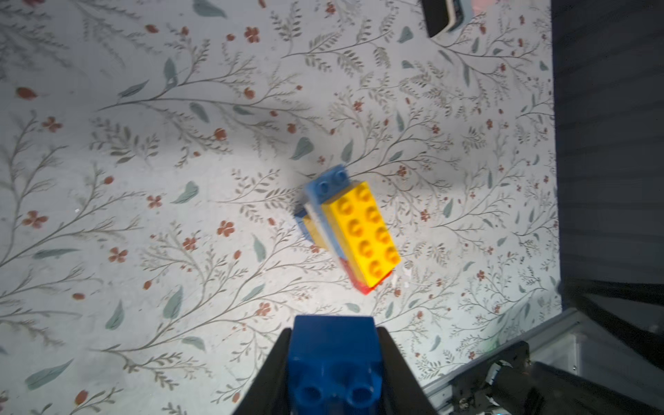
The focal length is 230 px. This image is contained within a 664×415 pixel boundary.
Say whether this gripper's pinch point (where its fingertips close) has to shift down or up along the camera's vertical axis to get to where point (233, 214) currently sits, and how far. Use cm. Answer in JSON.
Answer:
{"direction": "up", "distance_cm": 4.3}

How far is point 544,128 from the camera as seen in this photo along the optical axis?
1.545 ft

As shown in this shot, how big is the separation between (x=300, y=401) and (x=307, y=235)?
0.702 feet

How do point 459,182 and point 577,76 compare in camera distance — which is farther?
point 577,76

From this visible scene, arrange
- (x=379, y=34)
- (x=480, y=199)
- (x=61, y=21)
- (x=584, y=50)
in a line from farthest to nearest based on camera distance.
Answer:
(x=584, y=50) > (x=480, y=199) > (x=379, y=34) > (x=61, y=21)

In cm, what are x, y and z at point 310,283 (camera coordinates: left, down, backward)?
(2.6, 8.8, -28.6)

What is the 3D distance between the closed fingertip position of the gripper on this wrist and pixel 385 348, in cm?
2.5

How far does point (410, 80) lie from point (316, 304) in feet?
1.05

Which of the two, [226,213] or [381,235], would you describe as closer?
[381,235]

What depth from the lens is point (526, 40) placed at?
1.454 feet

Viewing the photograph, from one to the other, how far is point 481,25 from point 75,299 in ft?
2.09

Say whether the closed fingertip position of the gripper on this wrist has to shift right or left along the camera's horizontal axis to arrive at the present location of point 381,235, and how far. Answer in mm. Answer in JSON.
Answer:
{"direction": "right", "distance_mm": 36}

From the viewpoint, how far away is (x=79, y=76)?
0.20 meters

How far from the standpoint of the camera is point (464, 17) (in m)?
0.34

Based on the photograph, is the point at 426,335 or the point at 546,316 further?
the point at 546,316

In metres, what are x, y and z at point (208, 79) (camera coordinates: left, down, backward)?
(0.126, -0.125, -0.240)

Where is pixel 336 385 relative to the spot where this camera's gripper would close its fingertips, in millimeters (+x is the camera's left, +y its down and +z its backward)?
(-2, 1, 24)

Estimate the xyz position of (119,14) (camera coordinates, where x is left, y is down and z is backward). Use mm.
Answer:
(192, -165, -211)

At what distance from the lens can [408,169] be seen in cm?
34.2

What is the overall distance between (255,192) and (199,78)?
121 millimetres

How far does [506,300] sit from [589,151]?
36.0 centimetres

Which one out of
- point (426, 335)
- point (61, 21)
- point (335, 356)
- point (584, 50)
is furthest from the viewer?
point (584, 50)

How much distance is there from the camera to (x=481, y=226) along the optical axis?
405 mm

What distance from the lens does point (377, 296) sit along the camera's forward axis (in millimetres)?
325

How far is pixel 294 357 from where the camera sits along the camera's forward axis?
2.87 inches

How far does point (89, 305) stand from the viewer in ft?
0.68

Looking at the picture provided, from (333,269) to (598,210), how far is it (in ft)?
1.99
